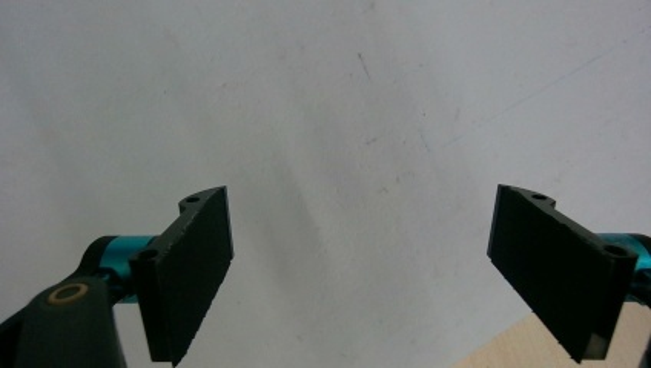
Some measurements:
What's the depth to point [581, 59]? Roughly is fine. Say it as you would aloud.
twenty centimetres
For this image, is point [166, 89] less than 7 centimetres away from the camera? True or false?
false
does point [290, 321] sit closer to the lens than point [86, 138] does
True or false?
false
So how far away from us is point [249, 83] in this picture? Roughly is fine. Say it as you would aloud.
seventeen centimetres
